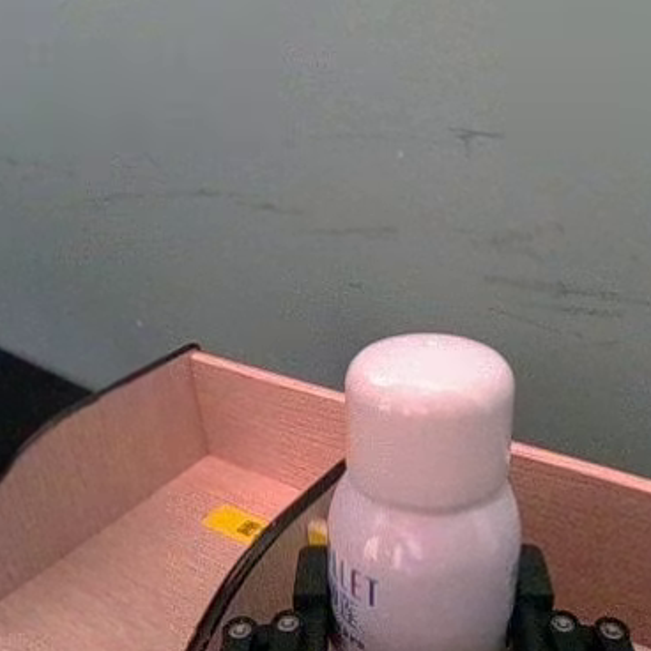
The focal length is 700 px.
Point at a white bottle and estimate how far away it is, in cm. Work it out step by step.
Location: (421, 510)
Edges: (329, 528), (519, 528)
Size in the image = 519 - 329 = 190 px
True size ≈ 3.8 cm
Depth = focal length × true size / size in the image = 700 × 3.8 / 190 = 14.0 cm
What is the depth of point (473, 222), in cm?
29.3
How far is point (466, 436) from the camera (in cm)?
12.4
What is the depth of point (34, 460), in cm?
25.6
